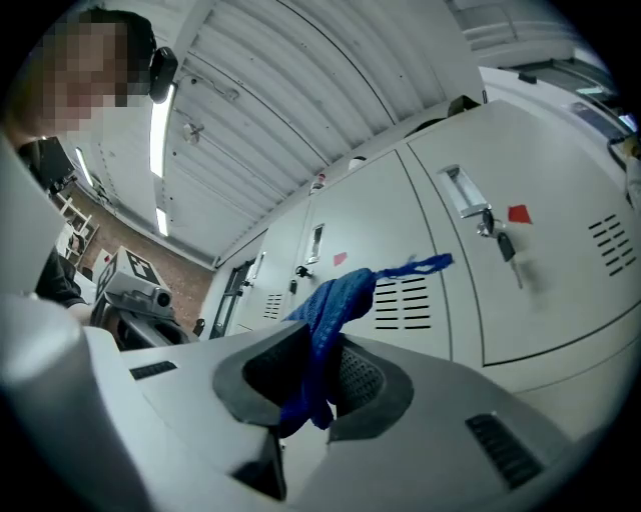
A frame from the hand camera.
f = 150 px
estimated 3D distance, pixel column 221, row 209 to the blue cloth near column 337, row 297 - 273.6 cm
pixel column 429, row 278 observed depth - 15.2 cm
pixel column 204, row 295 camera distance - 377.4 cm
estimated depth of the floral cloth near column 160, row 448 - no floral cloth in view
